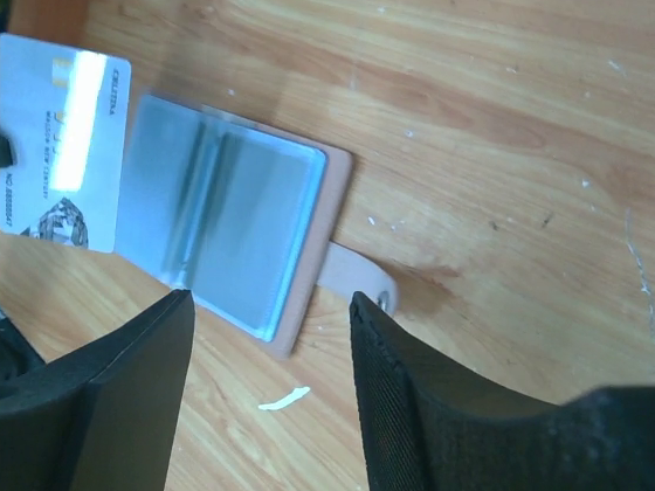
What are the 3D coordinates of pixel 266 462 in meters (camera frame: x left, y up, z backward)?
(0.032, -0.111, -0.257)

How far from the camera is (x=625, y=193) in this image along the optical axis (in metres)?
0.177

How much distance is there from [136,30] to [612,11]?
0.256 m

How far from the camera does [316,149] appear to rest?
22.9 centimetres

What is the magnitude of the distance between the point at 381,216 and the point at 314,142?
0.156 feet

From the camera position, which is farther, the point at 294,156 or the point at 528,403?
the point at 294,156

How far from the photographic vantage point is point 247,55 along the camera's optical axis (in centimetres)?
25.8

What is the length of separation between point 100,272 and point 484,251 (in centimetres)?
24.8

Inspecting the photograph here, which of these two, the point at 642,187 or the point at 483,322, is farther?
the point at 483,322

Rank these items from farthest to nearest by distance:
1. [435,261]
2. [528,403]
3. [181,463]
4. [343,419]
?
[181,463] > [343,419] > [435,261] > [528,403]

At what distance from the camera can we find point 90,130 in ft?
0.661

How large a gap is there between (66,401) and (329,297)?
17.3 centimetres

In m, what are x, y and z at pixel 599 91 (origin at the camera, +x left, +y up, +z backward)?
(-0.094, 0.053, -0.180)

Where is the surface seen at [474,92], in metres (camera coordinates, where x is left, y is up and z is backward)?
(-0.057, 0.060, -0.201)

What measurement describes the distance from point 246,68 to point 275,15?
3.0 centimetres

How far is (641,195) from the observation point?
17.4cm

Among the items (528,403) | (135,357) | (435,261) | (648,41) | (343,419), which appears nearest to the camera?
(528,403)

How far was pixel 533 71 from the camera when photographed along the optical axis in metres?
0.190

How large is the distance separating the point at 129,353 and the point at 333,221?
148mm

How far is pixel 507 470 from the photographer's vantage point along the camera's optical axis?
5.1cm

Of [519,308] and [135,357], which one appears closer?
[135,357]

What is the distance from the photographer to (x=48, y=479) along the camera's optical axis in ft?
0.195

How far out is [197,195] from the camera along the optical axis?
10.38 inches
